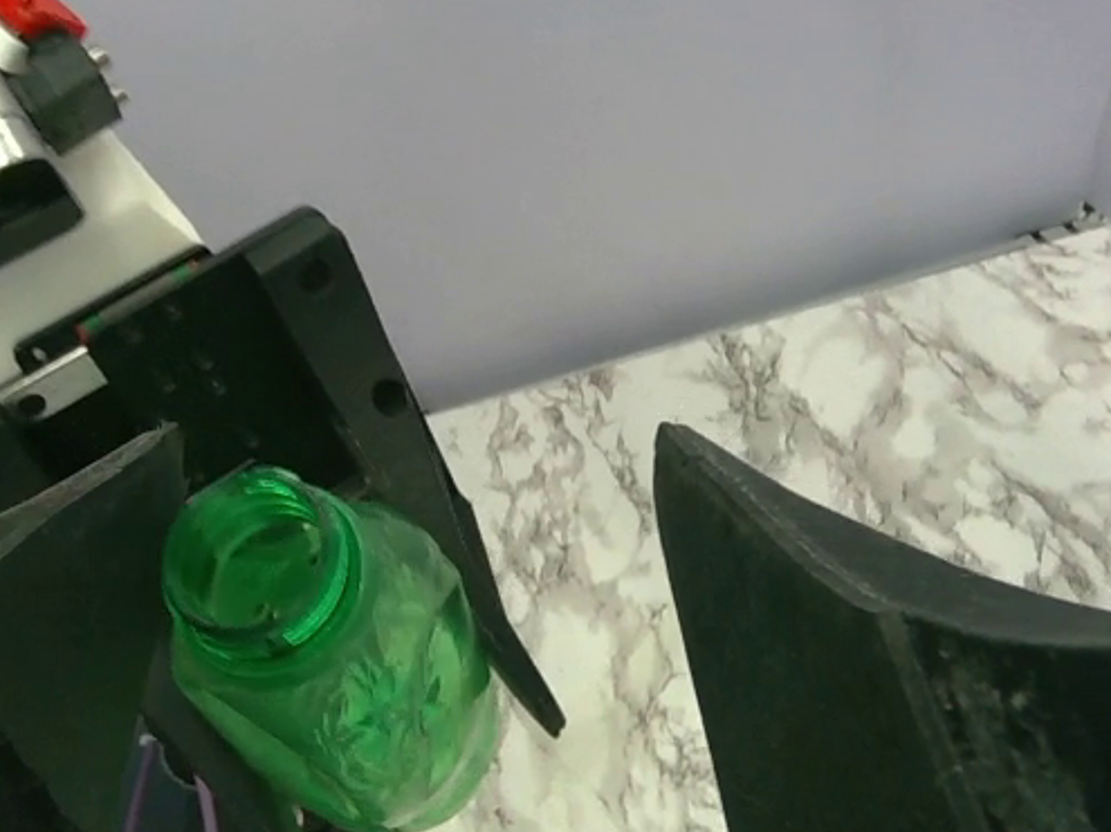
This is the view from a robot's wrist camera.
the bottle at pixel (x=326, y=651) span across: 0.05 m.
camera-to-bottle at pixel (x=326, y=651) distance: 0.13 m.
